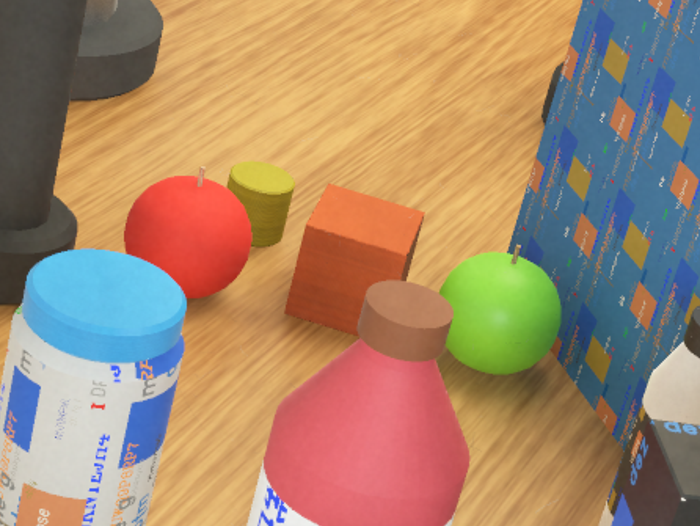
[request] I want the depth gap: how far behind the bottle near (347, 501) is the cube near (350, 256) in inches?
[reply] Approximately 12 inches.
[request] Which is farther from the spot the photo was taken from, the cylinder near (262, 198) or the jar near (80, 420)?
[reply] The farther one is the cylinder.
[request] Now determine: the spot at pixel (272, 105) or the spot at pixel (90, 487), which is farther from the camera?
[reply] Probably the spot at pixel (272, 105).
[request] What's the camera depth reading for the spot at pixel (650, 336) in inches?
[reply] It's about 36 inches away.
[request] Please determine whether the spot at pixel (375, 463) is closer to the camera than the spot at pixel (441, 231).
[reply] yes
